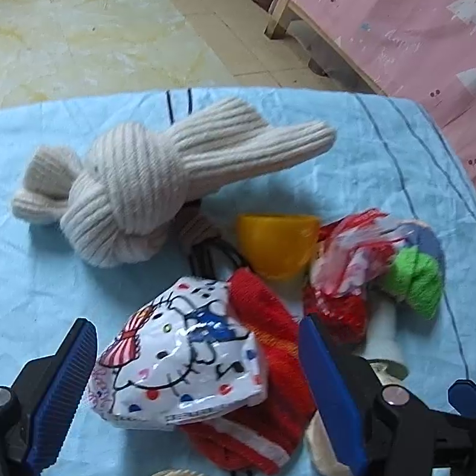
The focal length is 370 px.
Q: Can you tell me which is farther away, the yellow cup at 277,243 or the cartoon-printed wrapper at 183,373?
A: yellow cup
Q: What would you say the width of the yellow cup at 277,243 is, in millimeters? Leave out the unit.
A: 38
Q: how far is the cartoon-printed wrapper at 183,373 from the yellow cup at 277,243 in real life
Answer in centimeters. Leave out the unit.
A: 7.6
